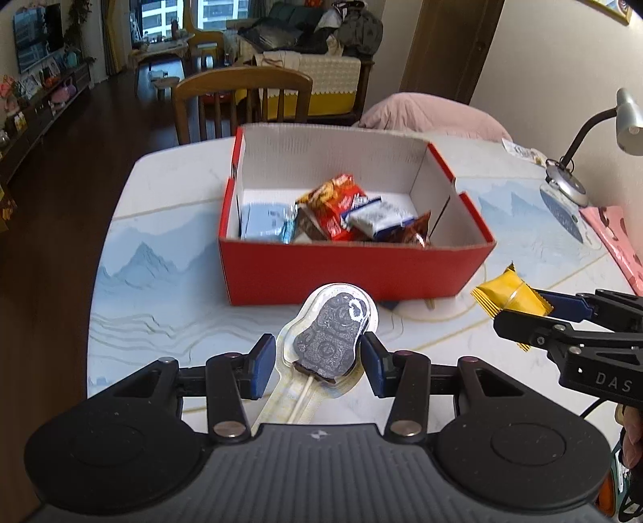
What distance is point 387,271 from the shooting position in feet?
0.950

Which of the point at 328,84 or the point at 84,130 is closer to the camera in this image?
the point at 328,84

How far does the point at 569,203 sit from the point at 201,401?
3.171 ft

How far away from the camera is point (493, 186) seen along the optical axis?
22.28 inches

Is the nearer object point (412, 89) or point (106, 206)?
point (106, 206)

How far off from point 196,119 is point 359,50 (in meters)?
1.392

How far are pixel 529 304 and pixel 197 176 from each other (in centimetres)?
47.8

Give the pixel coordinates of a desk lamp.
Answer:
(570,177)

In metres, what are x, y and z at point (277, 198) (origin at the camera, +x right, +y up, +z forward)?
(-0.060, 0.104, 0.436)

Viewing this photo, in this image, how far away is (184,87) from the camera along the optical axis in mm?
716

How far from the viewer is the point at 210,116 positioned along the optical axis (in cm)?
216.1

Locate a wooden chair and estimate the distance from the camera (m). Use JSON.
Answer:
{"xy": [242, 78], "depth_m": 0.788}

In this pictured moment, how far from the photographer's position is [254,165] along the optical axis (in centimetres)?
40.8

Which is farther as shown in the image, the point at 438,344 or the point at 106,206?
the point at 106,206

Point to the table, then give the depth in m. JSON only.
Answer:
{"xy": [161, 273], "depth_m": 0.332}

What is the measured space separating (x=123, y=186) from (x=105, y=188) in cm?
13.7

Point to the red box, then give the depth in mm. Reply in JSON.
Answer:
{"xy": [353, 269], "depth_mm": 281}

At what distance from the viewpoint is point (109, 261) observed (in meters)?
0.330

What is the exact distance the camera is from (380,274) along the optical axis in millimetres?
295

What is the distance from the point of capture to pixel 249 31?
6.262ft

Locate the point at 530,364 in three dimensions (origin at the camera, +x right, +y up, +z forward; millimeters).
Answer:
(284, -128, 314)
